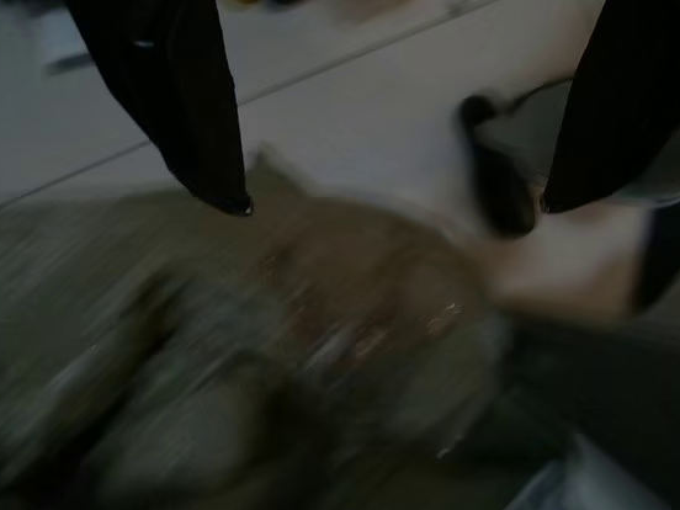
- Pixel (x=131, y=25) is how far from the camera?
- 6.8 centimetres
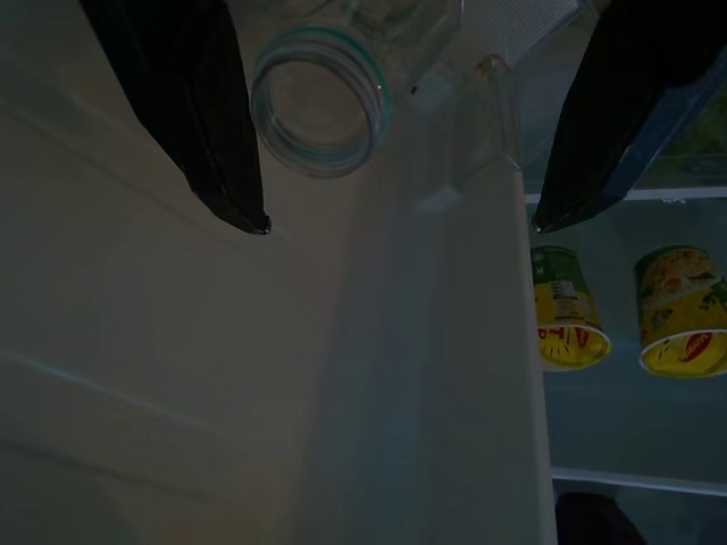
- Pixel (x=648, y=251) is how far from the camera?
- 44.0 centimetres
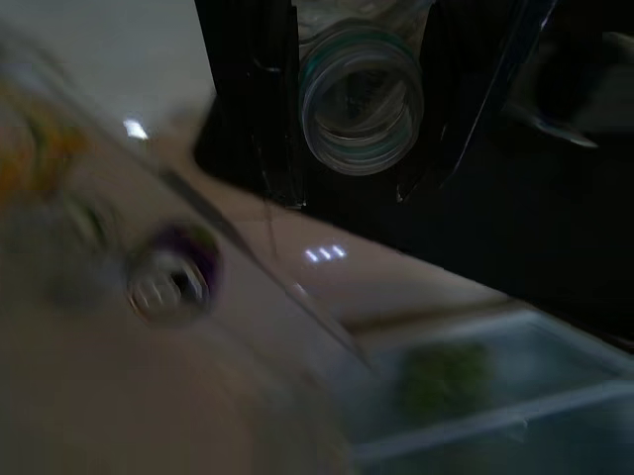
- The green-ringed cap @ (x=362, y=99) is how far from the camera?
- 8.2 centimetres
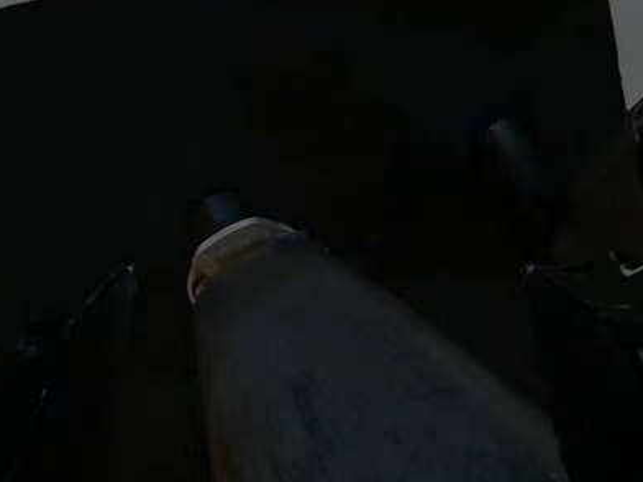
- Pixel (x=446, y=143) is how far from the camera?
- 62.9 centimetres
